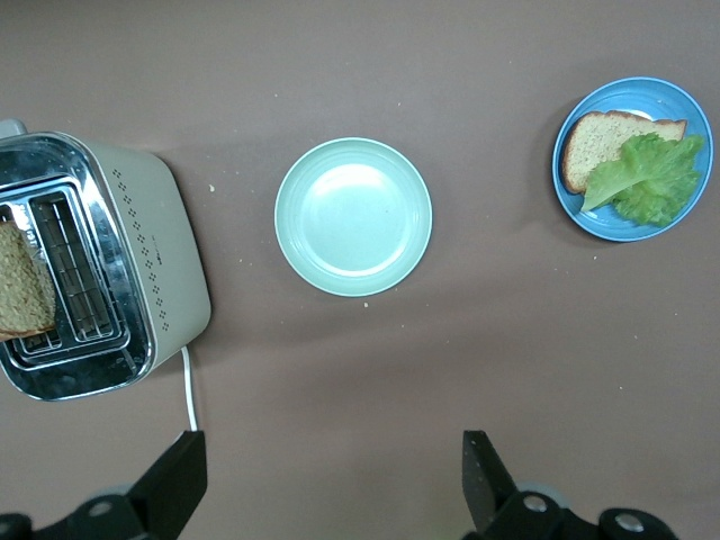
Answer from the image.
**Question:** Which way should the toaster slide to get farther from the centre of the photo, right or left?
**Answer:** Left

**Question:** Sweeping across the picture rightward, which of the toaster or the lettuce gets touched last?
**Answer:** The lettuce

**Question:** The lettuce would end up on which side, left or right, if the picture were turned through 180°?
**Answer:** Left

